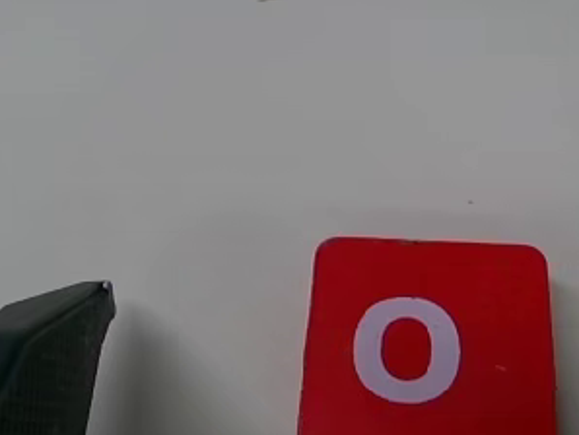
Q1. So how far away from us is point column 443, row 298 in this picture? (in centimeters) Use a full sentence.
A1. Point column 443, row 298 has a depth from the camera of 10.5 centimeters.

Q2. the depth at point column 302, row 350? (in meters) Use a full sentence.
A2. The distance from the camera to point column 302, row 350 is 0.114 meters.

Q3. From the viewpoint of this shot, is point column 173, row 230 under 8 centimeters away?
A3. No

